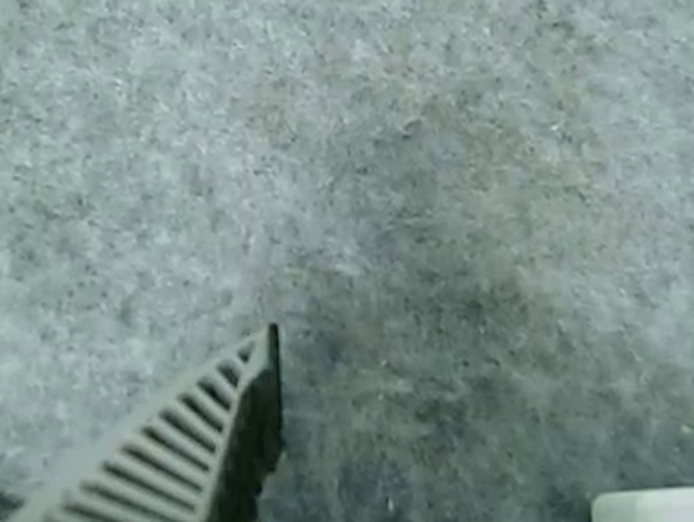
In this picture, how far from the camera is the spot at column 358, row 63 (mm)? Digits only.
191
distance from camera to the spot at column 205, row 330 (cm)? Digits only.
16.4
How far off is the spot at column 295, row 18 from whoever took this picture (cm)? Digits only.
19.1
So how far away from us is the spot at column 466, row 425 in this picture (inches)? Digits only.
6.7
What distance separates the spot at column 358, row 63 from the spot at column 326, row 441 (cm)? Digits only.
8.8
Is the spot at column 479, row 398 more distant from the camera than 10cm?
yes
